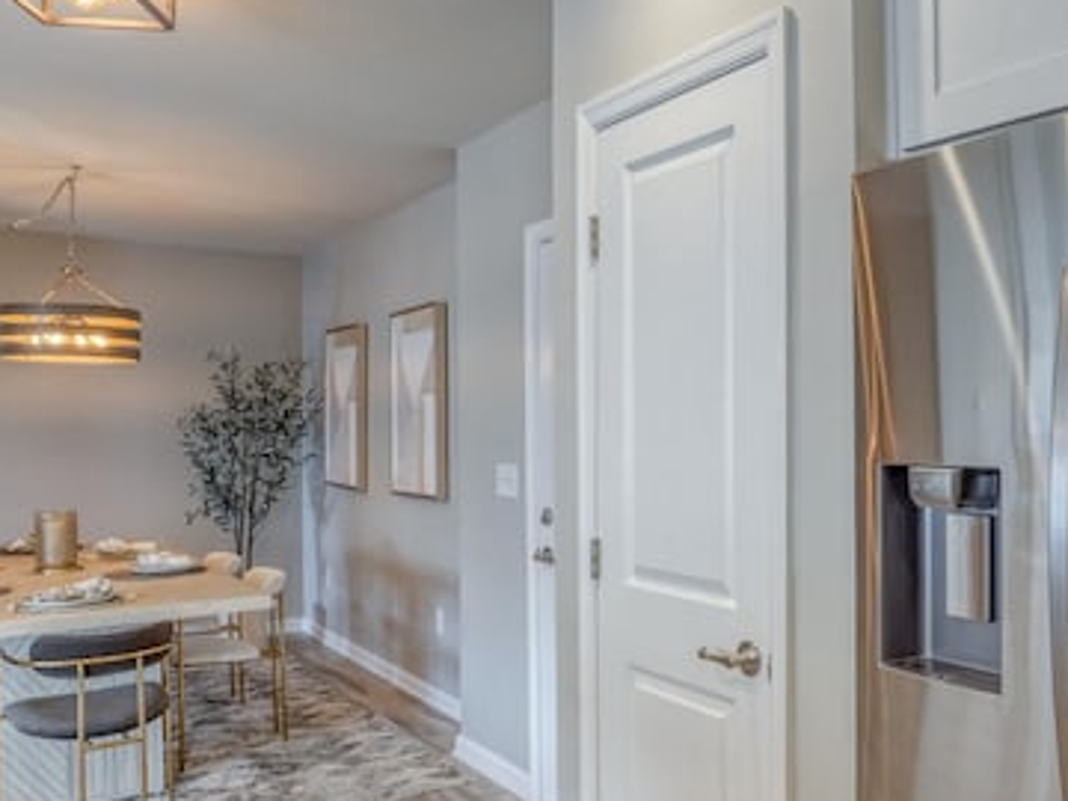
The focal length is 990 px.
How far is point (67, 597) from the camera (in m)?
3.39
